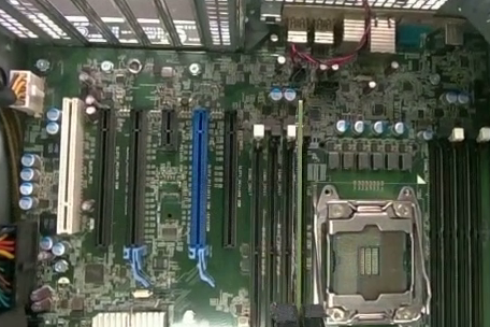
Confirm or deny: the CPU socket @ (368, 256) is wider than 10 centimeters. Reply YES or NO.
NO
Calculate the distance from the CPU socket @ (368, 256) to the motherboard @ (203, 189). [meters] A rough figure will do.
0.12 meters
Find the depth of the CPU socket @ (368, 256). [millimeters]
290 millimeters
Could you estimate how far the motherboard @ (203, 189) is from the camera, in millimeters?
282 millimeters
